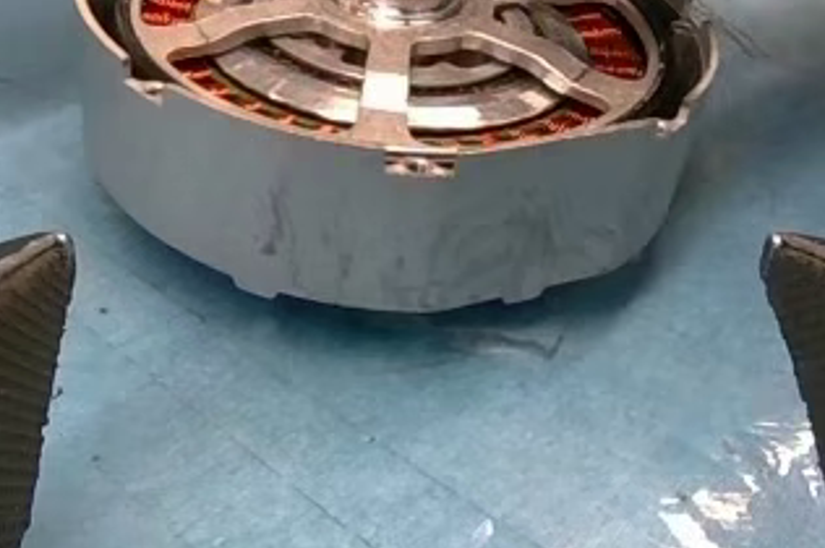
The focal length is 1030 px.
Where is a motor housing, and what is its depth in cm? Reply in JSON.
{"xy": [377, 199], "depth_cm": 12.0}
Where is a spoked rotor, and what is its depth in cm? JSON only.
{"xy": [392, 32], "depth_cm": 14.7}
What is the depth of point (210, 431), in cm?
12.1
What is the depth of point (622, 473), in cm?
12.2
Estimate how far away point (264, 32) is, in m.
0.147
